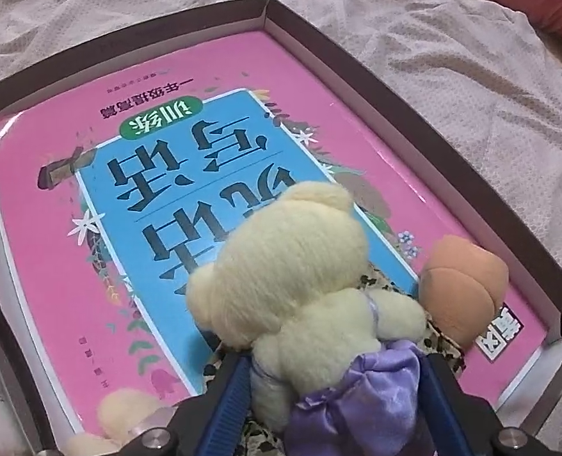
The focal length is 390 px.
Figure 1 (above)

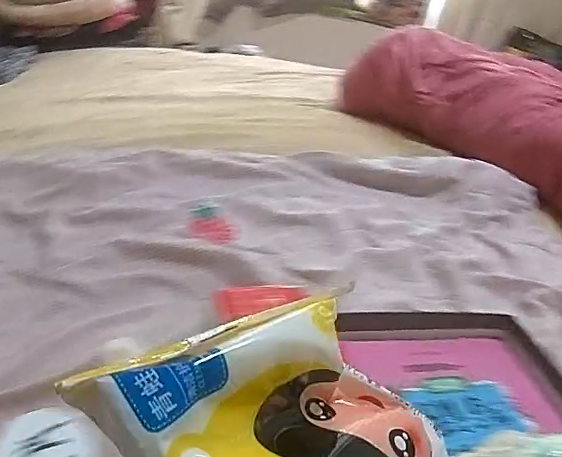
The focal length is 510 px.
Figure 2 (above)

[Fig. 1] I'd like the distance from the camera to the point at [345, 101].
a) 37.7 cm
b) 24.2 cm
b
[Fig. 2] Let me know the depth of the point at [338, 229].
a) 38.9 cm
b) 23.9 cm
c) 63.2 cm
c
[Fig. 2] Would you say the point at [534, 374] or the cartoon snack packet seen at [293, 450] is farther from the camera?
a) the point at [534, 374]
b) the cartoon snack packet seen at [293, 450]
a
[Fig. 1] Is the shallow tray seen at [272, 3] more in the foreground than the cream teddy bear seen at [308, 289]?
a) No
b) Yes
a
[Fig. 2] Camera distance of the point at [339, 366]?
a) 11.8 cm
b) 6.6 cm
a
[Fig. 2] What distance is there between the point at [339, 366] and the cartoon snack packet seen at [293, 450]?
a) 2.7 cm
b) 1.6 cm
a
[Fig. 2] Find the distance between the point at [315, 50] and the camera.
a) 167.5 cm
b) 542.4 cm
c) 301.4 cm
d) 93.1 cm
c
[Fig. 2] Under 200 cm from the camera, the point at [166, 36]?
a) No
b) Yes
a
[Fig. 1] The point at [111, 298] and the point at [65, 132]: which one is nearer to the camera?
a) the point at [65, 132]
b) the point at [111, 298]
b
